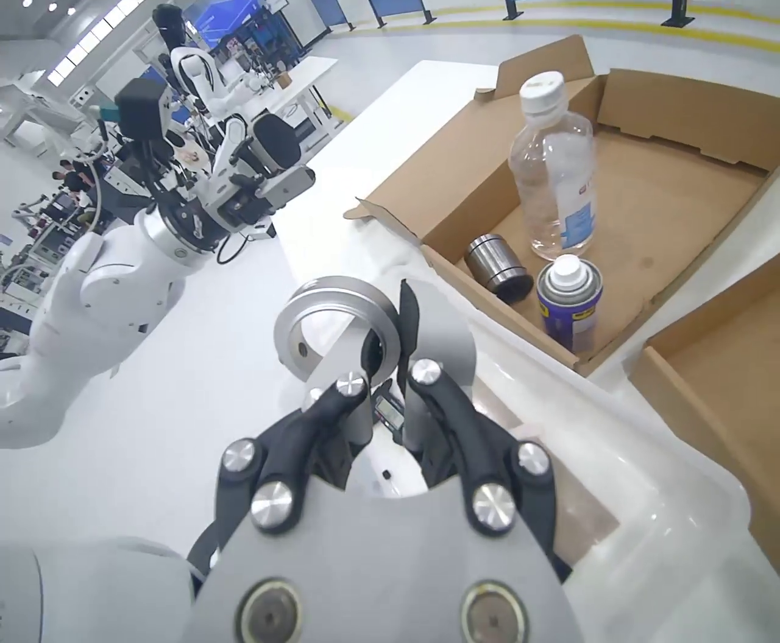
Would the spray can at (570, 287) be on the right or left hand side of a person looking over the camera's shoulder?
right

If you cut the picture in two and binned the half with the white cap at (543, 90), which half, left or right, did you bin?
right

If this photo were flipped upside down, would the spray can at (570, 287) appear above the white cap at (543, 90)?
yes

